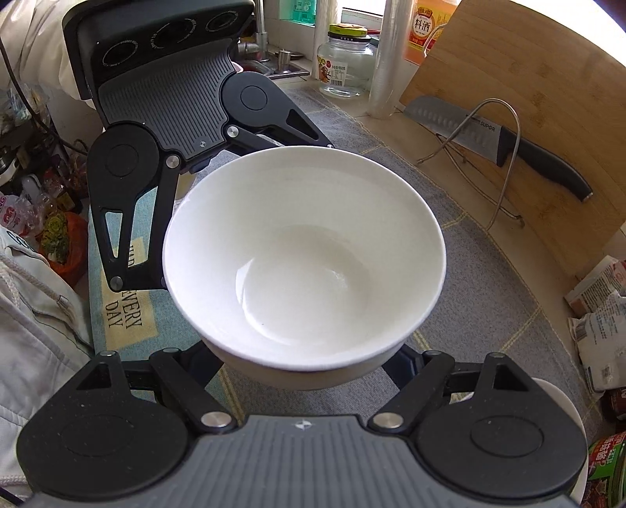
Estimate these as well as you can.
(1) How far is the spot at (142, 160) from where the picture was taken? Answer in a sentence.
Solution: By my estimate, the spot at (142, 160) is 5.0 inches from the camera.
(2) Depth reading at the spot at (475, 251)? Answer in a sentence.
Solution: The distance between the camera and the spot at (475, 251) comes out to 11.3 inches.
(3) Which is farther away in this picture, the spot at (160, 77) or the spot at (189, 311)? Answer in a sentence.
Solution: In terms of distance to the camera, between the spot at (160, 77) and the spot at (189, 311) the larger belongs to the spot at (160, 77).
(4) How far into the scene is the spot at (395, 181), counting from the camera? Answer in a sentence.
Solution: From where the picture was taken, the spot at (395, 181) is about 4.8 inches away.
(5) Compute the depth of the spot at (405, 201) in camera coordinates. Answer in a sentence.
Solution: By my estimate, the spot at (405, 201) is 4.7 inches from the camera.
